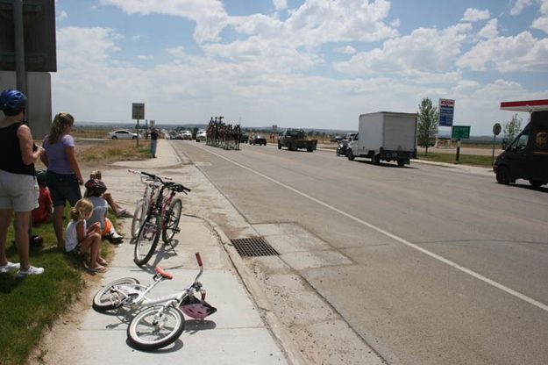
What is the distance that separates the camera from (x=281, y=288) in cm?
582

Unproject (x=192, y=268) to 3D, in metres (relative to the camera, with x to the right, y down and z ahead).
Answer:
(-1.03, 1.09, 6.14)

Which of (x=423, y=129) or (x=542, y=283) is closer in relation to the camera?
(x=542, y=283)

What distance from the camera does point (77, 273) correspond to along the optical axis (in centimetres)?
527

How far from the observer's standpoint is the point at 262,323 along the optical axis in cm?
450

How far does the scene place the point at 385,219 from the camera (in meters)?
10.1

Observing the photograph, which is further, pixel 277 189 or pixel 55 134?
pixel 277 189

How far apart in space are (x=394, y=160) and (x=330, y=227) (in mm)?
20313

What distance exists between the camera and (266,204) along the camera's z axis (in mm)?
11828

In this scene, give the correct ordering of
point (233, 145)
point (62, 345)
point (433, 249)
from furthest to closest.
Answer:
point (233, 145) → point (433, 249) → point (62, 345)

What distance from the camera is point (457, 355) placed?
4133 millimetres

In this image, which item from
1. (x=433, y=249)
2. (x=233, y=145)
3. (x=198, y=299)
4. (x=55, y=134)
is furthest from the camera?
(x=233, y=145)

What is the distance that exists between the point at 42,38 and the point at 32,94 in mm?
758

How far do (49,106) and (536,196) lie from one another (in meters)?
14.9

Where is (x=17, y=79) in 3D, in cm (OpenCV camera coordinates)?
(-312, -125, 594)

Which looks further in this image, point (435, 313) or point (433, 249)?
point (433, 249)

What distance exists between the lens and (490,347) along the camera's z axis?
430cm

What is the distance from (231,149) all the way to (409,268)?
3691 cm

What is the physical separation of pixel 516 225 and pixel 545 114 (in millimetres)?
10271

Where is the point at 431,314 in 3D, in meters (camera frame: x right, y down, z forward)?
(1.62, 1.36, 5.02)

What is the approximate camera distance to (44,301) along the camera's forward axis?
434 cm

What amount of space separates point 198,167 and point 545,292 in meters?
18.5

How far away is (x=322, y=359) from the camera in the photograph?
402 centimetres
